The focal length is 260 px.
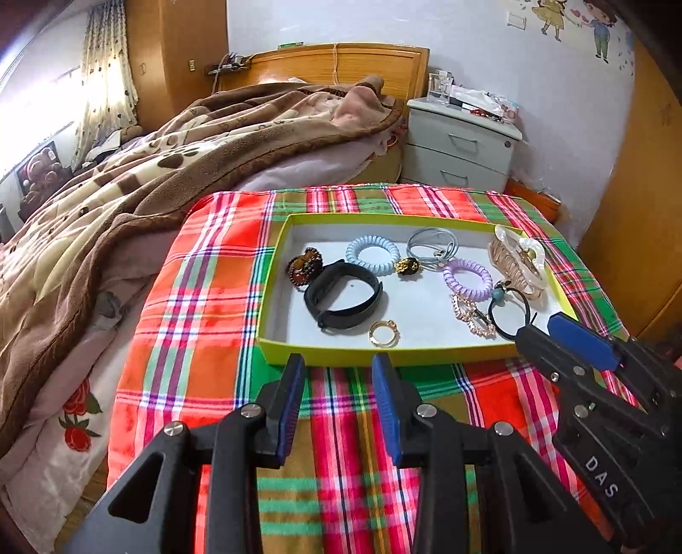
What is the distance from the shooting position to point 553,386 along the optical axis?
16.1 cm

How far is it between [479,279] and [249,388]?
233 millimetres

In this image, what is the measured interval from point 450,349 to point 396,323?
56 millimetres

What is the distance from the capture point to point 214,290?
228 mm

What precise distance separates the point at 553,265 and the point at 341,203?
0.993 ft

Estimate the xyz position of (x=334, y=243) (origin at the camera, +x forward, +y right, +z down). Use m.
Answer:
(0.272, -0.003, -0.052)

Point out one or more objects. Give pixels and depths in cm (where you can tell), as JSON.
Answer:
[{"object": "gold rhinestone hair clip", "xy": [473, 315], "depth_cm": 20.9}, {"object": "lilac spiral hair tie", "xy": [465, 275]}, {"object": "white floor", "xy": [273, 298], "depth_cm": 20.1}, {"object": "black silicone fitness band", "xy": [343, 294]}, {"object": "brown fleece blanket", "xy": [128, 179], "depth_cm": 51.5}, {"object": "small gold ring", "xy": [384, 333]}]

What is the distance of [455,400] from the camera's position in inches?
6.36

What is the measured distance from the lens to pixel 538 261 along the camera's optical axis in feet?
0.702

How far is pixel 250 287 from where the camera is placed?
0.763ft

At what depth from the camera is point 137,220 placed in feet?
1.005

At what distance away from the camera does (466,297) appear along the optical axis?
8.68 inches

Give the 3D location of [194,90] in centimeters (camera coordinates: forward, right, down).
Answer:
(119.3, -98.1, -139.3)

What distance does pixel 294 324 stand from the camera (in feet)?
0.677

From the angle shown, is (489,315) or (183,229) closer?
(489,315)

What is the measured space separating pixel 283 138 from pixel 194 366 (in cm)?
52.5

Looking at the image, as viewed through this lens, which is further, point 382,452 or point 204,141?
point 204,141

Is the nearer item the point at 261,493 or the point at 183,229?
the point at 261,493
